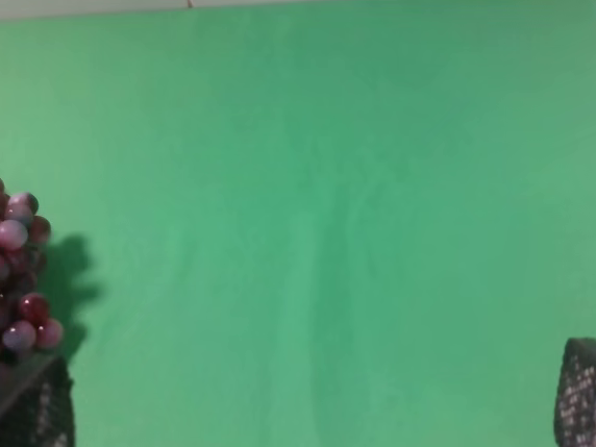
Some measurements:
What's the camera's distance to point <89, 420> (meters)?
0.358

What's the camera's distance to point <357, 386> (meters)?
0.367

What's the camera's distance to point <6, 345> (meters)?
0.361

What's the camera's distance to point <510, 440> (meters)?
0.345

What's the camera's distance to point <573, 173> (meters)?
0.470

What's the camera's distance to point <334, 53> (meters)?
0.576

